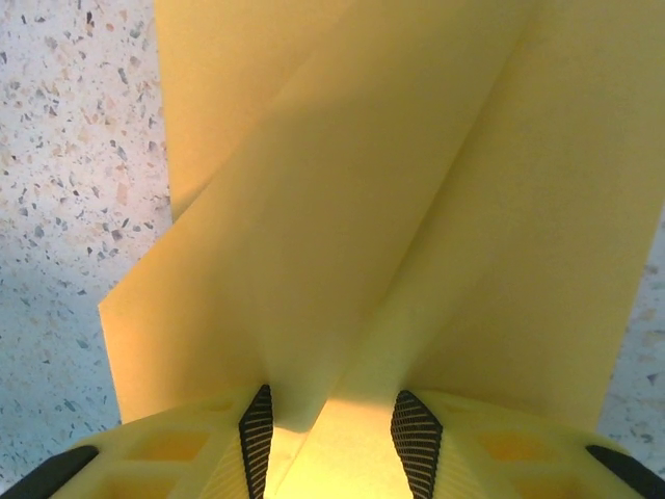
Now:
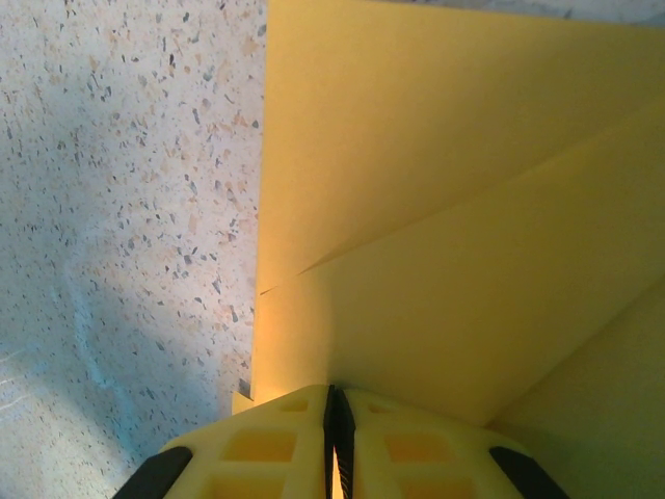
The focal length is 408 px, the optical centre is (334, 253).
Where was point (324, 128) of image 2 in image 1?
[269, 72]
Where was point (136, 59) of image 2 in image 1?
[42, 19]
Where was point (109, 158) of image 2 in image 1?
[6, 135]
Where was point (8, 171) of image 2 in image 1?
out of view
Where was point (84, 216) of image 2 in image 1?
out of view
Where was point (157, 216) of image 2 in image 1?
[75, 193]
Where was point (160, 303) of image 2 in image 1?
[81, 292]
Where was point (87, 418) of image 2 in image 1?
out of view
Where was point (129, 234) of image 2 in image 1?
[36, 220]
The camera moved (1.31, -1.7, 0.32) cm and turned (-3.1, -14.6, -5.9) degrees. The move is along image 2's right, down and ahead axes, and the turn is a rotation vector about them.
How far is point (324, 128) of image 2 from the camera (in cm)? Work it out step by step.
In image 1: (269, 72)
Lens distortion: small
With the camera's turn undone = (269, 72) rotated by (3.1, 14.6, 5.9) degrees = (394, 45)
Disparity in y = 45 - 128 = -83 px
Pixels from centre = 45 - 253 = -208 px
Depth = (focal length × move down - pixels from centre × move ahead) / disparity = (408 × (-1.7) - (-208) × 0.32) / (-83) = (-693.6 - (-66.56)) / (-83) = -627.04 / (-83) = 7.6 cm
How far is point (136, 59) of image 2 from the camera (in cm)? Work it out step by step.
In image 1: (42, 19)
Lens distortion: small
With the camera's turn undone = (42, 19) rotated by (3.1, 14.6, 5.9) degrees = (194, -1)
Disparity in y = -1 - 59 = -60 px
Pixels from centre = -1 - 253 = -254 px
Depth = (focal length × move down - pixels from centre × move ahead) / disparity = (408 × (-1.7) - (-254) × 0.32) / (-60) = (-693.6 - (-81.28)) / (-60) = -612.32 / (-60) = 10.2 cm
